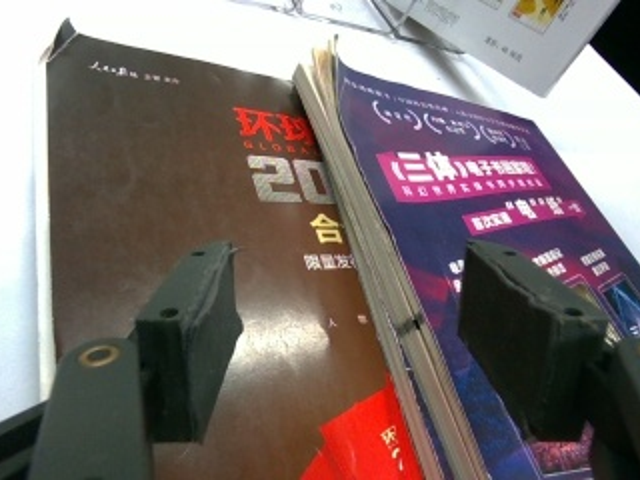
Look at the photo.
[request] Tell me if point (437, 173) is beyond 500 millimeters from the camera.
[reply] No
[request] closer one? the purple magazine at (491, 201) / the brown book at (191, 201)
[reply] The brown book
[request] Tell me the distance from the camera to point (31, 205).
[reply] 125 millimeters
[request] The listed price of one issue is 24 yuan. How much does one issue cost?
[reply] 24 yuan
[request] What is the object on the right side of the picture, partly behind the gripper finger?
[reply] A purple magazine
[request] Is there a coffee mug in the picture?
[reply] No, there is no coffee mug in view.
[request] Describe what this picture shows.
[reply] A dark gripper is held over a brown book and a purple magazine with Chinese text, lying side by side on a white surface.
